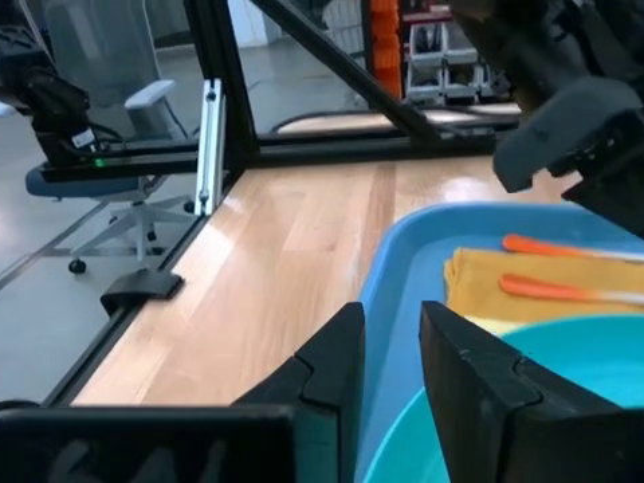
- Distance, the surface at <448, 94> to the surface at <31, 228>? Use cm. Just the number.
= 228.9
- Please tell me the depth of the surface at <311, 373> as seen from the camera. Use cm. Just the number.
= 6.7
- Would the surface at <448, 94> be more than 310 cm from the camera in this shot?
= no
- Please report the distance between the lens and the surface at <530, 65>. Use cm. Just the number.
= 22.0
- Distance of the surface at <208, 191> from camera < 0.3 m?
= no
